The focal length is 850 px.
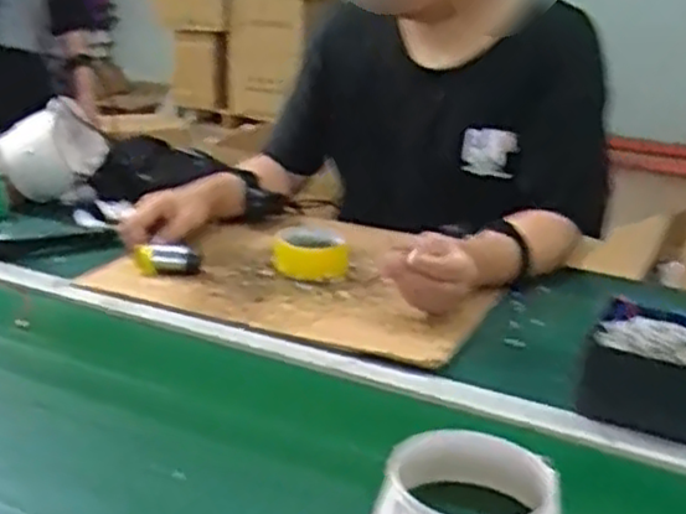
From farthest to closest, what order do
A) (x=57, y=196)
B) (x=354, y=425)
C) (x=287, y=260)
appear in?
(x=57, y=196) → (x=287, y=260) → (x=354, y=425)

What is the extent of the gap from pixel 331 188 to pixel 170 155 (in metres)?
0.266

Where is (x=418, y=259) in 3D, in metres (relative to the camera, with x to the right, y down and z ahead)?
(0.081, 0.003, 0.912)

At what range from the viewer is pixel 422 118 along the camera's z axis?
1291 mm

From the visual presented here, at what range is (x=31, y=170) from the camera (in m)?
1.201

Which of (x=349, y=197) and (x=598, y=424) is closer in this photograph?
(x=598, y=424)

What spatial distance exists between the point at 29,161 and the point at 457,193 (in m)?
0.636

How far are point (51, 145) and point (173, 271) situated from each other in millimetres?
308

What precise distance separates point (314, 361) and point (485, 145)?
44.4cm

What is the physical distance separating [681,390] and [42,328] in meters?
0.632

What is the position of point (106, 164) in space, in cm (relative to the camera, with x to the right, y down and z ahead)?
(-36.7, -14.4, 130.0)

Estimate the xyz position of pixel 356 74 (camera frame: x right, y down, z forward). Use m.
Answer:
(0.021, -0.281, 1.305)

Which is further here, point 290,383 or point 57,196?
point 57,196

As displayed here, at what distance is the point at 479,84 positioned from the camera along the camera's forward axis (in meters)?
1.246

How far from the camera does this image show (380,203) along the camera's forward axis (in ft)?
4.439

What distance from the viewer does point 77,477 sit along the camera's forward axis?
67.1cm

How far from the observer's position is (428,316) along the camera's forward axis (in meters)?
0.940

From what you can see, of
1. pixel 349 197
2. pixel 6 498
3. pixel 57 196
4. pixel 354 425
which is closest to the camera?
pixel 6 498

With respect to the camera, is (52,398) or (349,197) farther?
(349,197)

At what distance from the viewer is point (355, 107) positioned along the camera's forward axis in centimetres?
132.6

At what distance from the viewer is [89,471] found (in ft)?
2.222

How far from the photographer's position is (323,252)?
1.090 meters

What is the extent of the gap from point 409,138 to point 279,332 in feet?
1.628
